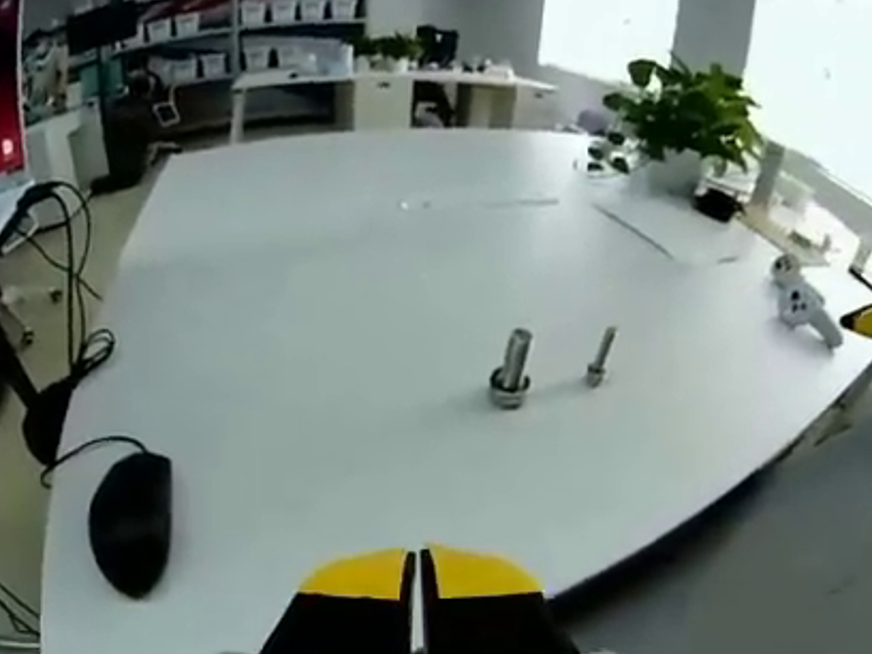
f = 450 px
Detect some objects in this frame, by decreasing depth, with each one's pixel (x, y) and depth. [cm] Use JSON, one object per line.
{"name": "white storage bin", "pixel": [257, 58], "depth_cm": 415.2}
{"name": "white storage bin", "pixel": [212, 65], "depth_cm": 405.7}
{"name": "white storage bin", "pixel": [180, 71], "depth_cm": 399.6}
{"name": "white storage bin", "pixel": [253, 13], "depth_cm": 381.8}
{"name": "white desk", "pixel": [370, 99], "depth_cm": 270.3}
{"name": "green potted plant", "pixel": [678, 120], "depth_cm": 82.0}
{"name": "metal bolt", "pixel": [509, 383], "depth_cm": 36.9}
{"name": "black computer mouse", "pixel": [129, 520], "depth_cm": 24.2}

